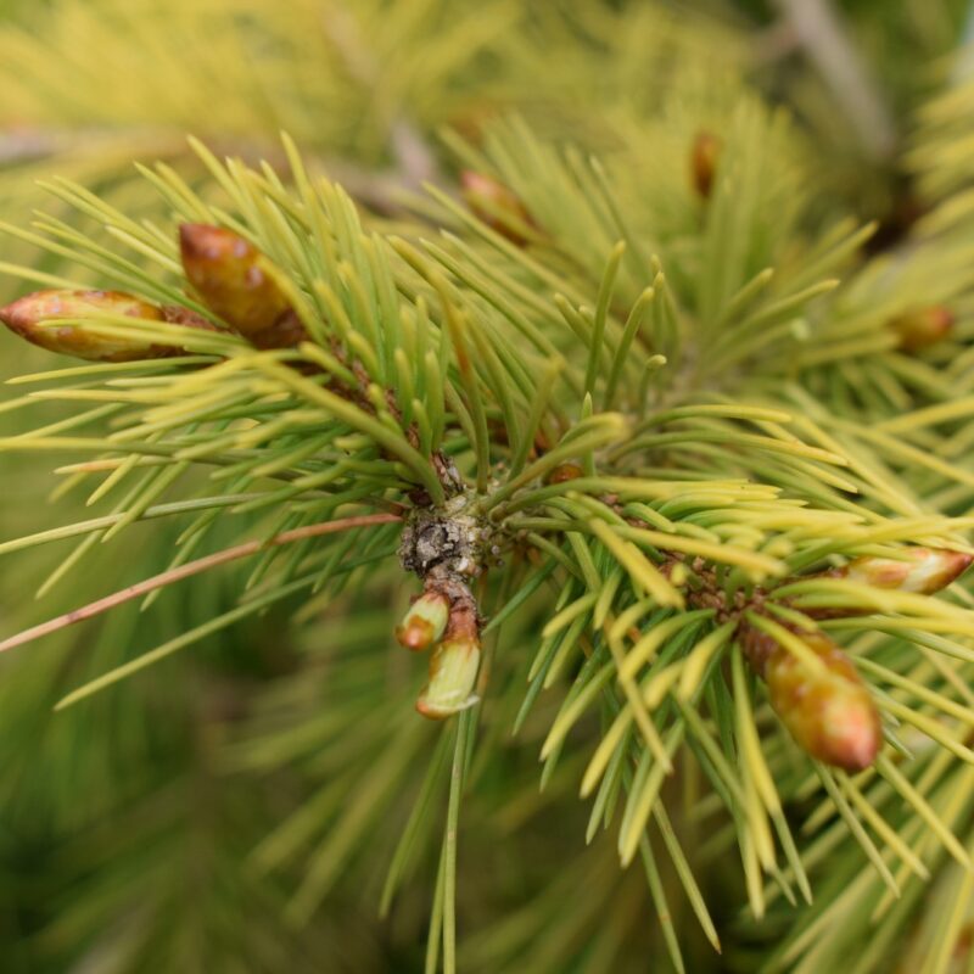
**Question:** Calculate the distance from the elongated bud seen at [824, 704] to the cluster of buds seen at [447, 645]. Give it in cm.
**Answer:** 3.6 centimeters

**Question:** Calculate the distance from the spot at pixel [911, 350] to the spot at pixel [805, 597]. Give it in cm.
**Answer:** 7.9 centimeters

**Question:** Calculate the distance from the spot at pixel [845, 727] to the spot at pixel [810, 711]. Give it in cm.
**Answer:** 0.4 centimeters

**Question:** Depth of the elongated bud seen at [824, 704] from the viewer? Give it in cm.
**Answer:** 13.3 centimeters

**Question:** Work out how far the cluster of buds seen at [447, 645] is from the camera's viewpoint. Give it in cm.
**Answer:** 14.8 centimeters

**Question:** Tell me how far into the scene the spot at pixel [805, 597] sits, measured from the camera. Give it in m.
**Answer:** 0.144 meters

